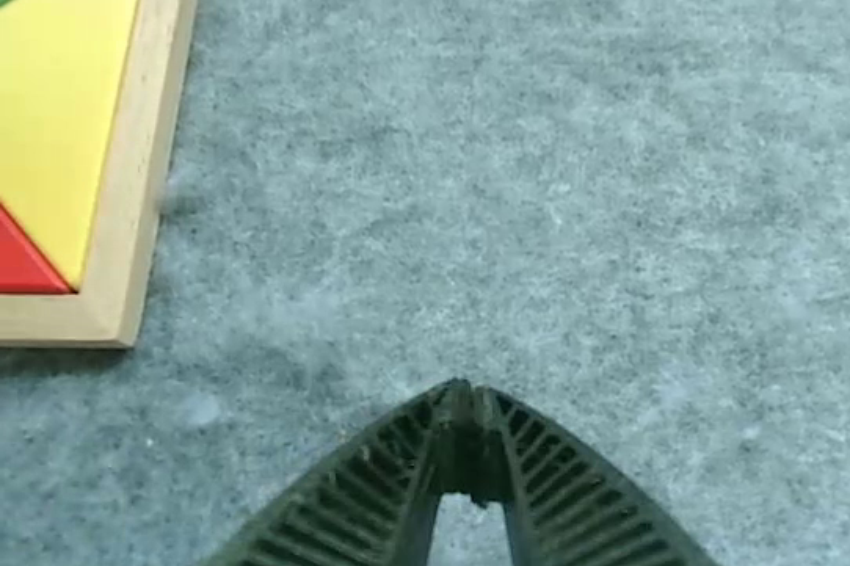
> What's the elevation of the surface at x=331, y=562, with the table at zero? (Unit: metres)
roughly 0.061m
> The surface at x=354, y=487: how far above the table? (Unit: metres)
roughly 0.049m
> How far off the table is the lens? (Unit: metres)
roughly 0.153m
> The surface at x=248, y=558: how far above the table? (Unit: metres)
roughly 0.061m
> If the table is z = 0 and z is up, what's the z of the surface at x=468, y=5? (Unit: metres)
roughly 0.000m
